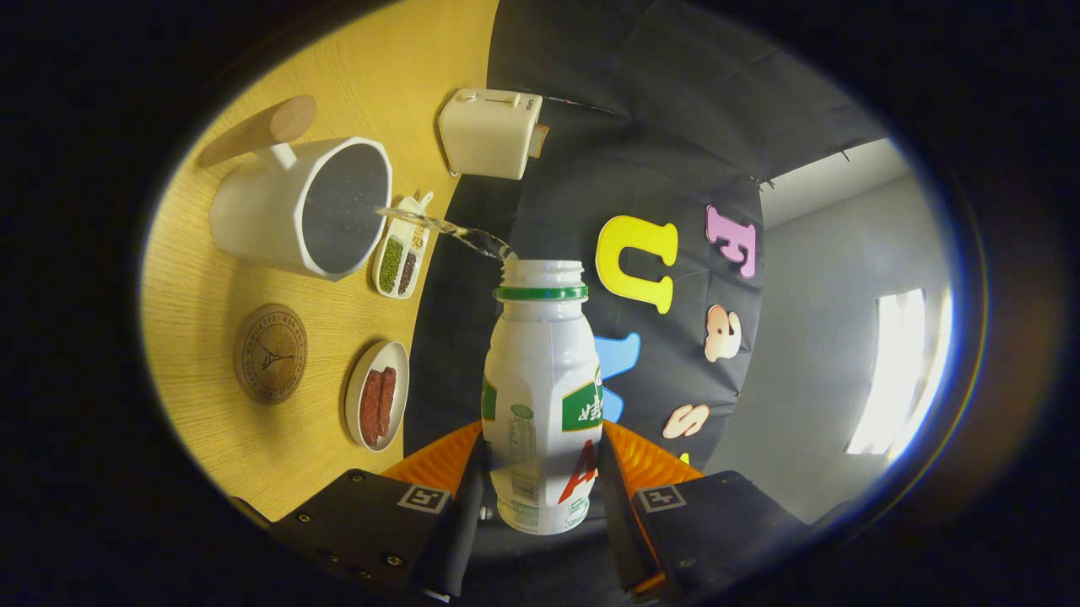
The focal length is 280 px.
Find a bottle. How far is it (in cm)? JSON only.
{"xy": [542, 397], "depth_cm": 9.6}
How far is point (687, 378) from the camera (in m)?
0.834
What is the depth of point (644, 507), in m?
0.058
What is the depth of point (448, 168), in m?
0.499
